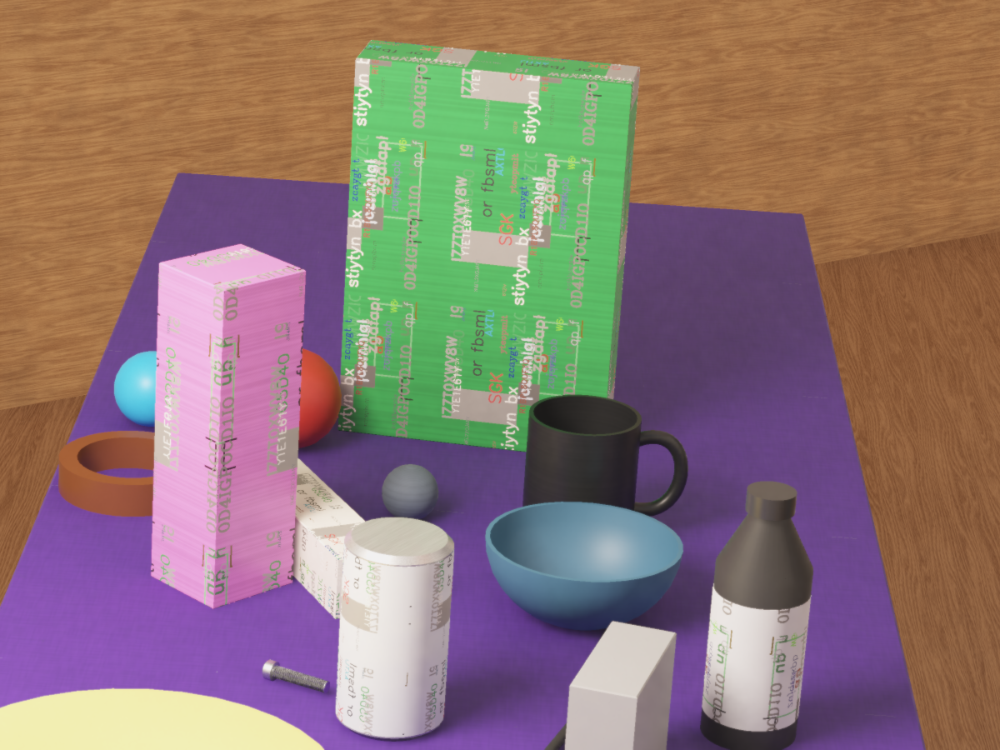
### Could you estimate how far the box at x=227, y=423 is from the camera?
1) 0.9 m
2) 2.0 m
2

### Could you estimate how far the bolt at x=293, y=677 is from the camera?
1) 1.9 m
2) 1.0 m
1

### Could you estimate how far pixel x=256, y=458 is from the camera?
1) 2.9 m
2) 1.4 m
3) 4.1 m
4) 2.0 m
4

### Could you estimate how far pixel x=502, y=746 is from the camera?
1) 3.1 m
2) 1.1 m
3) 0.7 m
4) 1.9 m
4

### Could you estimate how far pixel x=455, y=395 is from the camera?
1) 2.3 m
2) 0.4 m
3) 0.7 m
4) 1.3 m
1

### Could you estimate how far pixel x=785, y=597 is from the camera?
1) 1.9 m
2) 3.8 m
1

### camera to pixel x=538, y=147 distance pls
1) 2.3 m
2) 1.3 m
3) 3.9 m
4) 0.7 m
1

